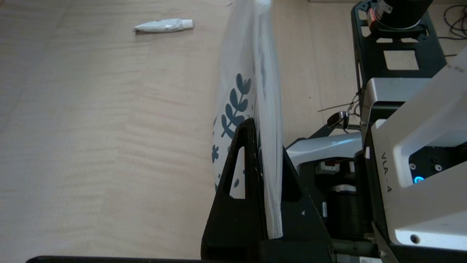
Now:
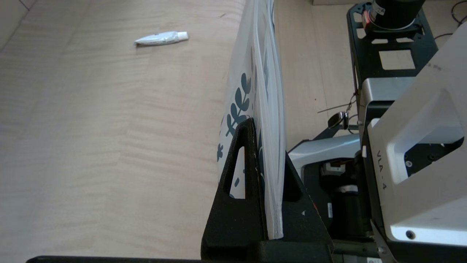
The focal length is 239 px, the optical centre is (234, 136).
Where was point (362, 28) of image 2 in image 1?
[367, 26]
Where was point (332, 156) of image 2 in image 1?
[328, 155]
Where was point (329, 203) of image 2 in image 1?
[324, 202]
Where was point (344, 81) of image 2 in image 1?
[339, 80]
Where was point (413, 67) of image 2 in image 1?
[417, 68]
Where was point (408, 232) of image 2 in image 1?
[412, 236]
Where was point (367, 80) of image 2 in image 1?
[372, 80]
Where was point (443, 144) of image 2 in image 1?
[444, 147]
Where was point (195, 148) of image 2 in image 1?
[201, 146]
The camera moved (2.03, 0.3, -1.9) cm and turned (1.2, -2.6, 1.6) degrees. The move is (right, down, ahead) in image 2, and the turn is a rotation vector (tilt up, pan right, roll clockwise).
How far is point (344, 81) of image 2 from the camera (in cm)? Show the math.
In image 1: (339, 80)
Lens distortion: small
Without the rotation = (339, 80) rotated by (-1.2, 2.6, -1.6) degrees = (350, 81)
Shift in x = 350 - 344 = 6 px, too small to triangulate
Depth by eye ≈ 119.7 cm
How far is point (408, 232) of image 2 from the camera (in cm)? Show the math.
In image 1: (412, 236)
Lens distortion: small
Without the rotation = (412, 236) rotated by (-1.2, 2.6, -1.6) degrees = (434, 240)
Shift in x = 434 - 408 = 26 px
Pixels from centre = 434 - 234 = 200 px
Depth = (focal length · move right - pixels from centre · move ahead) / shift = (239 · 2.03 - 200 · (-1.9)) / 26 = (485.17 - (-380)) / 26 = 865.17 / 26 = 33.3 cm
